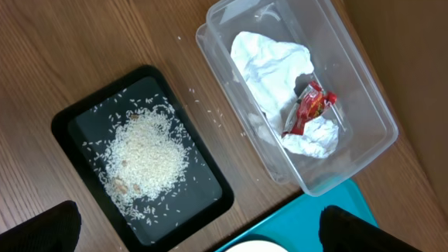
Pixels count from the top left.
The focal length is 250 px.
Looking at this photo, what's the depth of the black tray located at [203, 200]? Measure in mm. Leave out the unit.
440
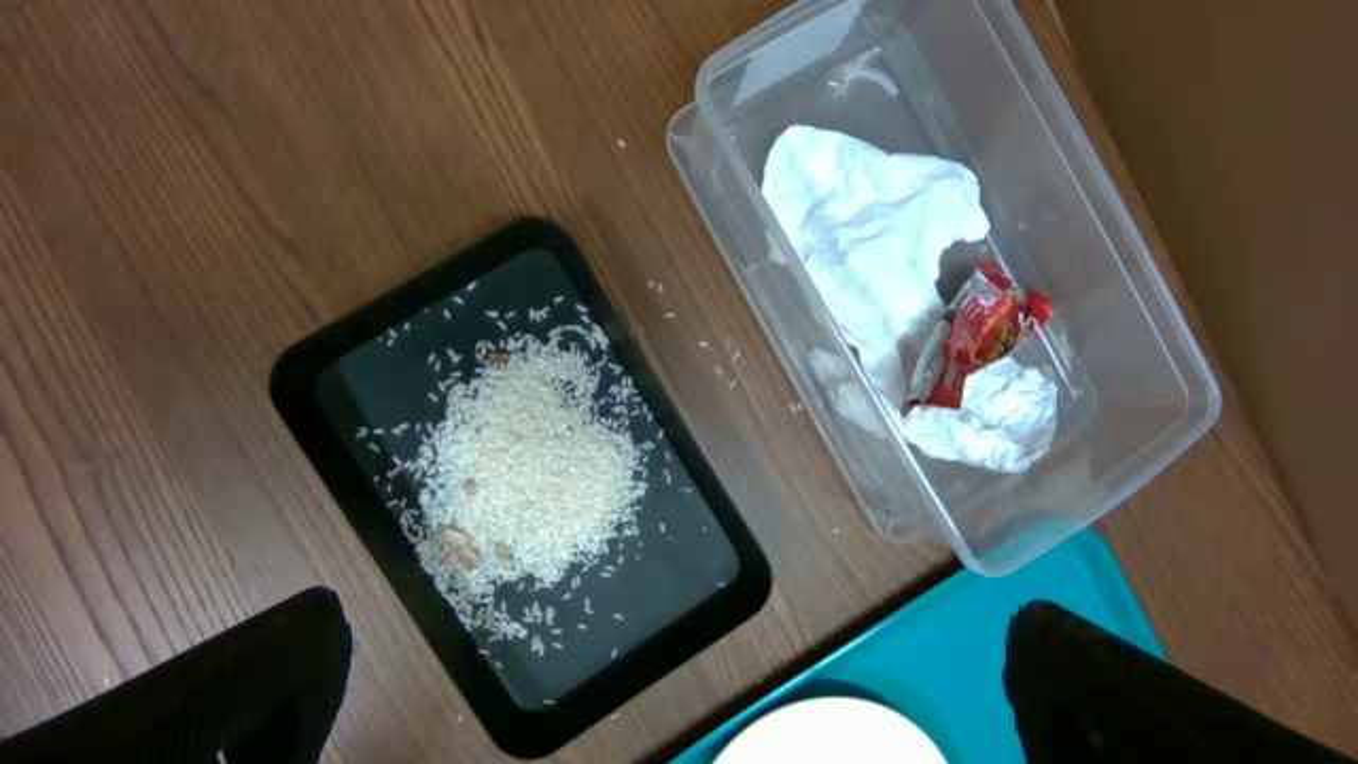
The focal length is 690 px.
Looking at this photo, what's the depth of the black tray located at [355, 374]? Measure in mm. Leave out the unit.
410
